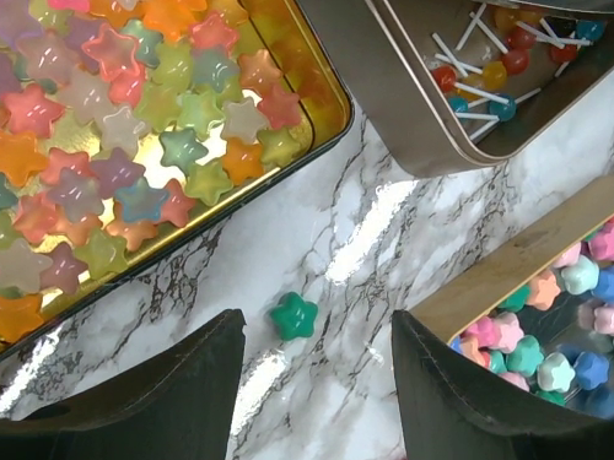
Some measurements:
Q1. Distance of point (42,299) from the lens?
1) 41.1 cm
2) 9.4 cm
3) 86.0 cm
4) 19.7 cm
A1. 4) 19.7 cm

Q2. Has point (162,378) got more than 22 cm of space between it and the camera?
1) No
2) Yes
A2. 1) No

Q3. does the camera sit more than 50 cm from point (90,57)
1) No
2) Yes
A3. 1) No

